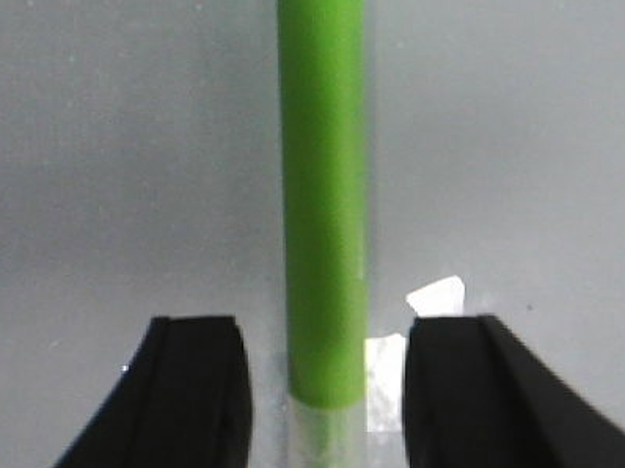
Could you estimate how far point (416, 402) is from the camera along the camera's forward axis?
4.10 inches

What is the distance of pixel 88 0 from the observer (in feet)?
0.45

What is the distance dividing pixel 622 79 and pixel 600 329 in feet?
0.17

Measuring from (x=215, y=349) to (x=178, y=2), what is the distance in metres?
0.07

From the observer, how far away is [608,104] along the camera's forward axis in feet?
0.50

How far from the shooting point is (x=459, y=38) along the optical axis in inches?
5.77

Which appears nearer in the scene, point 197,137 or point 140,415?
point 140,415

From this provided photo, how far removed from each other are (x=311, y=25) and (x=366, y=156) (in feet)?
0.10

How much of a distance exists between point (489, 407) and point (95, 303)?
8.5 cm

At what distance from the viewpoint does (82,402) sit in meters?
0.15

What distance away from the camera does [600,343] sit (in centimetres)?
16.3

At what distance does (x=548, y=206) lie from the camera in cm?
15.5

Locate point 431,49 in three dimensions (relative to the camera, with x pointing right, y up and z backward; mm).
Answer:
(23, 35, -146)

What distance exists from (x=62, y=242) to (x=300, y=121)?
0.05 meters

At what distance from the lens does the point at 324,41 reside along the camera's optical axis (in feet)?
0.42

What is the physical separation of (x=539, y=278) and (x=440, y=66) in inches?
1.87

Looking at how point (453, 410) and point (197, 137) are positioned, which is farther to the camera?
point (197, 137)

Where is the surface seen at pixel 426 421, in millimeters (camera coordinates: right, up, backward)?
(14, -23, -96)

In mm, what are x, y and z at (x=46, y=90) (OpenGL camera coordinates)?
(-49, 26, -141)

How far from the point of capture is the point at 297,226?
0.459ft

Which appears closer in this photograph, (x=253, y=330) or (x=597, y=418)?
(x=597, y=418)

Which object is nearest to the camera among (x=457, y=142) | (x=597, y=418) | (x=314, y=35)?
(x=597, y=418)

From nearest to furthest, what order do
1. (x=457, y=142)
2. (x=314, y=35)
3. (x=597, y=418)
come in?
(x=597, y=418)
(x=314, y=35)
(x=457, y=142)
